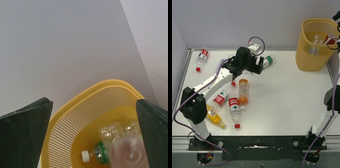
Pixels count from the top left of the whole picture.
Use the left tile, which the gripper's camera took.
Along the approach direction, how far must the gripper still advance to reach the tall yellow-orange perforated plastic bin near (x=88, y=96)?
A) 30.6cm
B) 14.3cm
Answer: B
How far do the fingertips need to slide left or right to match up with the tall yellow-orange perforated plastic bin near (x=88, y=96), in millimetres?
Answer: 17mm to the left
